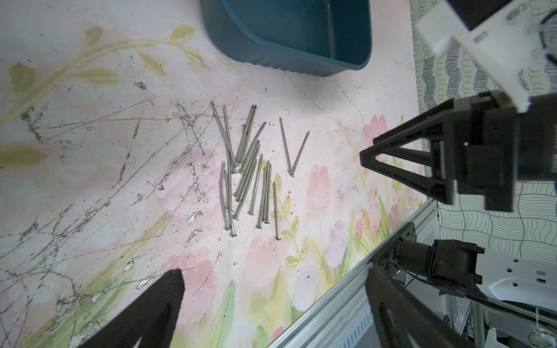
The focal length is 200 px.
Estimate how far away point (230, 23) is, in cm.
17.4
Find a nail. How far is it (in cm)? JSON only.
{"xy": [292, 170], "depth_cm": 28.7}
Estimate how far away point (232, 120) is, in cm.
23.4
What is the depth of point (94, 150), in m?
0.163
